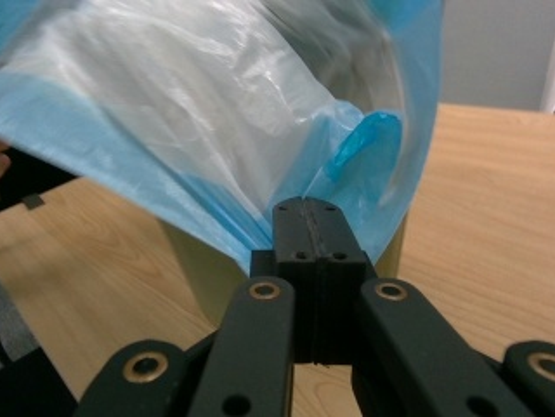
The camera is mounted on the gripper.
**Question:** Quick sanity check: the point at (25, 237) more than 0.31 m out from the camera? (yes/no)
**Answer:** Yes

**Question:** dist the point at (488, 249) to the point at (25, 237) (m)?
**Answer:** Approximately 0.467 m.

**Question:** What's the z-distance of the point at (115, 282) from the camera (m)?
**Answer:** It's 0.328 m away.

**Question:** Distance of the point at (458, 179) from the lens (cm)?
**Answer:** Somewhere near 39.1 cm.

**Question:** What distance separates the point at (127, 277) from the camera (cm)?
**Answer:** I'd estimate 33.1 cm.

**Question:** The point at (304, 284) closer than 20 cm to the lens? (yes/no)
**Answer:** Yes

